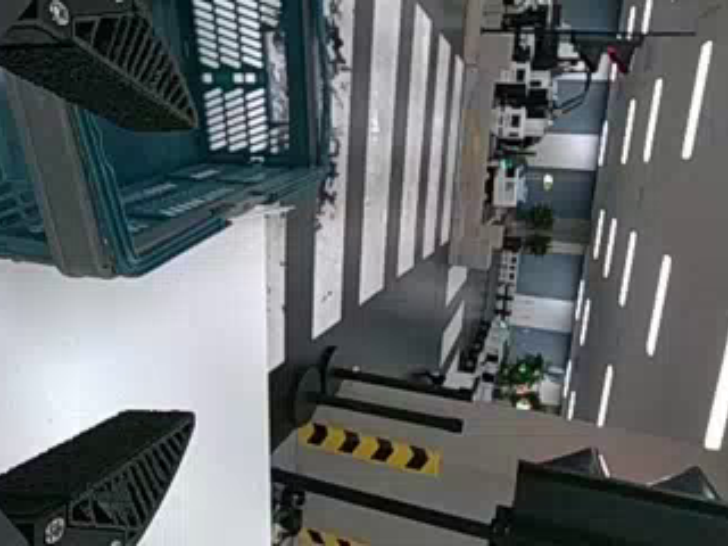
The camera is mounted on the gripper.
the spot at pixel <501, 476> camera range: 243.9cm
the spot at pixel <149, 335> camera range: 53.9cm
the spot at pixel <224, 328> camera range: 66.3cm
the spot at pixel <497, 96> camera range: 864.7cm
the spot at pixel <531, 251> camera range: 1290.2cm
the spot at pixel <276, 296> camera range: 235.4cm
